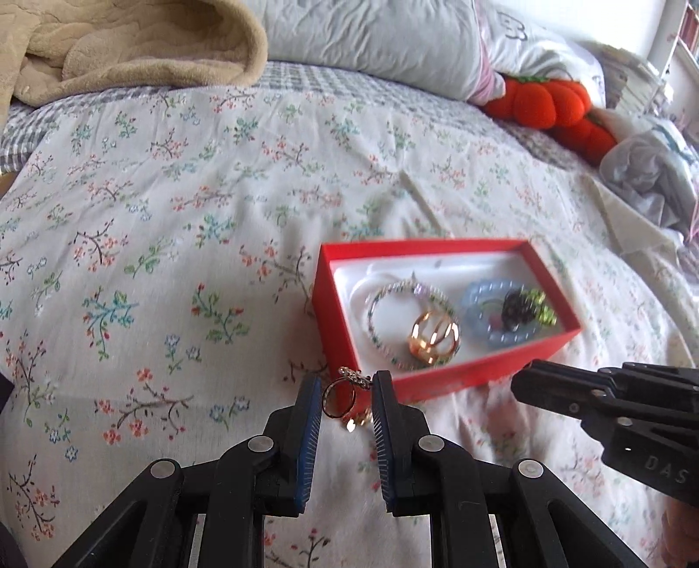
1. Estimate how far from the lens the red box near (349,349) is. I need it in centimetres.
15.6
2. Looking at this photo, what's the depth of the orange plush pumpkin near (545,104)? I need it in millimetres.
616
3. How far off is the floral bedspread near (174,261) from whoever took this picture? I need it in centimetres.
21.9
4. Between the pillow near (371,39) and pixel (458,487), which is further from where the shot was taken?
pillow near (371,39)
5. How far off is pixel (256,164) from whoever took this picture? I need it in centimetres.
35.1
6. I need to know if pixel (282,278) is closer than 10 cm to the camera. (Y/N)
N
